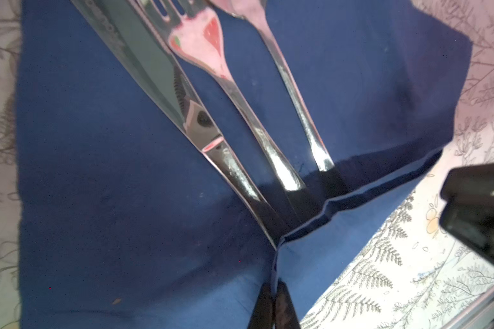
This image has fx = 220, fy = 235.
**Question:** Are my finger tips less than 8in off from the fork at (191,30)?
(A) No
(B) Yes
**Answer:** B

